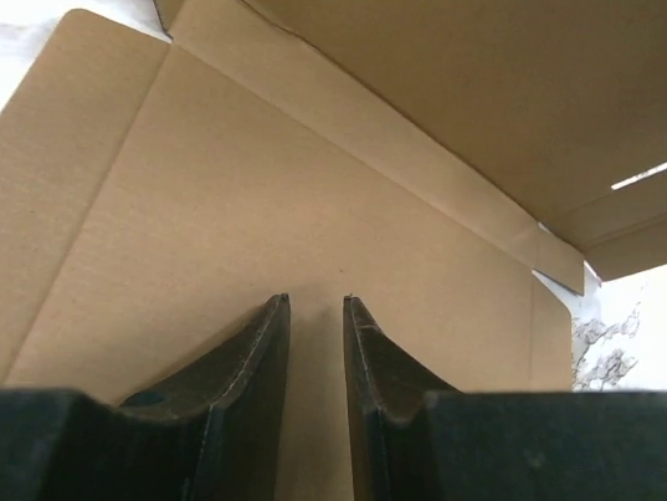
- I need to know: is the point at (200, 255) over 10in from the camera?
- No.
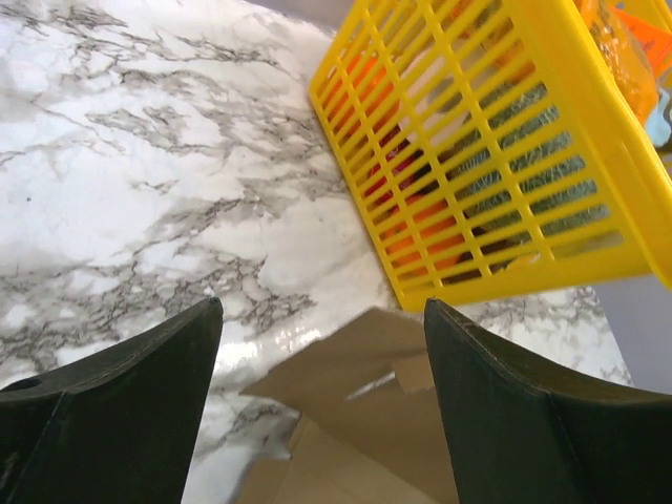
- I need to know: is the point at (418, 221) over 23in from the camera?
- No.
